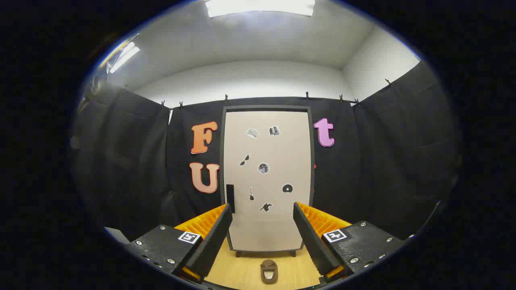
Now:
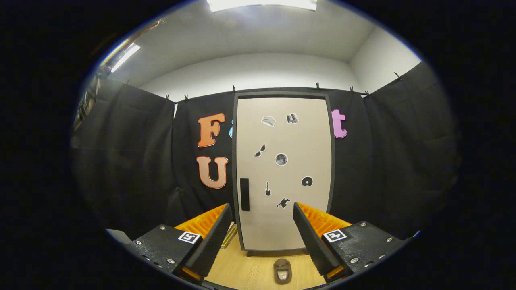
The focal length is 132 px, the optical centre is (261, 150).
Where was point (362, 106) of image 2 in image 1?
[351, 114]
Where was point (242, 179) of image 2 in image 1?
[228, 185]
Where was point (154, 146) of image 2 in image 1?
[149, 151]
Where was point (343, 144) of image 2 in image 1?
[329, 152]
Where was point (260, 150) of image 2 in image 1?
[244, 160]
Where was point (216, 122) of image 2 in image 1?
[208, 130]
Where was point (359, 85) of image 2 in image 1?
[350, 92]
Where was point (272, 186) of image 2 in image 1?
[255, 192]
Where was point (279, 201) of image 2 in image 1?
[262, 205]
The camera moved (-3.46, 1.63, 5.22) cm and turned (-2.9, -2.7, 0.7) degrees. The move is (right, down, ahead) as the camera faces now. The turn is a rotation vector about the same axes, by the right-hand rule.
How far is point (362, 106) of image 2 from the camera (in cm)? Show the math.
Match in image 1: (351, 114)
Lens distortion: too large to triangulate
Estimated depth ≈ 89.7 cm
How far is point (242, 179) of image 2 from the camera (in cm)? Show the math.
Match in image 1: (228, 185)
Lens distortion: too large to triangulate
Estimated depth ≈ 43.2 cm
